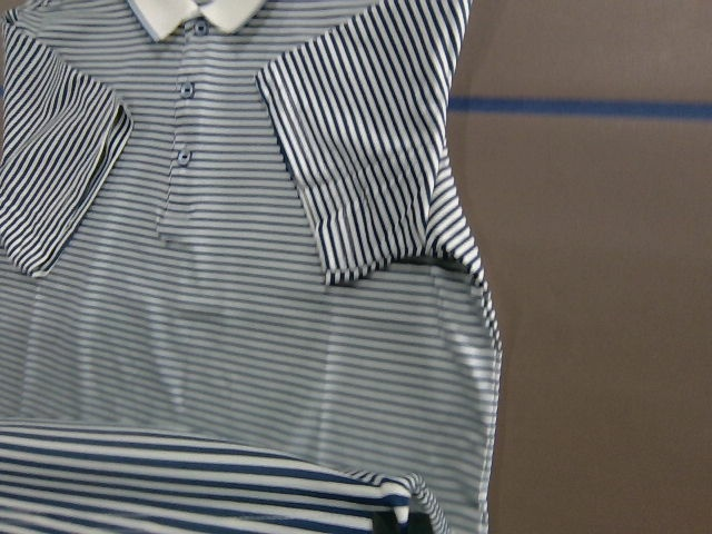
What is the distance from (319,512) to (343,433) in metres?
0.148

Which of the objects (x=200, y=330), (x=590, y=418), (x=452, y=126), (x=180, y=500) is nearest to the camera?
(x=180, y=500)

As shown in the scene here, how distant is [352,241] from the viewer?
13.29 inches

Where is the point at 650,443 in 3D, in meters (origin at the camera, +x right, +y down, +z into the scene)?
(0.160, 0.097, 0.280)

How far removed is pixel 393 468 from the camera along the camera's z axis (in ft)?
1.049

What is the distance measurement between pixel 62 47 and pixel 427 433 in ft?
1.399

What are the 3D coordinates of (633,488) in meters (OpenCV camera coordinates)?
(0.151, 0.122, 0.280)

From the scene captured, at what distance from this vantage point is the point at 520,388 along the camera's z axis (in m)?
0.302

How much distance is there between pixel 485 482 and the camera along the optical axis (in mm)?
303

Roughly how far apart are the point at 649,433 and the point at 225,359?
26.5cm

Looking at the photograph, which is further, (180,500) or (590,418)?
(590,418)

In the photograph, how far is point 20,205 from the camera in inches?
16.94

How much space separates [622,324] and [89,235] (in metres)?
0.385

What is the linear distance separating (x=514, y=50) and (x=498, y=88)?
0.025m

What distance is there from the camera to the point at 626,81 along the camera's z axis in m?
0.299

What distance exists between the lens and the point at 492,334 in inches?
12.17

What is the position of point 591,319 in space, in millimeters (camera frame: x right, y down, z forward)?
(134, 31, 294)

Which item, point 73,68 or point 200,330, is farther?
point 73,68

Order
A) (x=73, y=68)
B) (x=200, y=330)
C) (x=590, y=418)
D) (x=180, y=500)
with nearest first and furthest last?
(x=180, y=500)
(x=590, y=418)
(x=200, y=330)
(x=73, y=68)

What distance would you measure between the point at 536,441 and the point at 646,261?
119 millimetres

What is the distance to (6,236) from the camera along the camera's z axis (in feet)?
1.418

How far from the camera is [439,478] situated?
0.311 metres

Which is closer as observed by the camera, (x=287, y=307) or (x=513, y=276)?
(x=513, y=276)
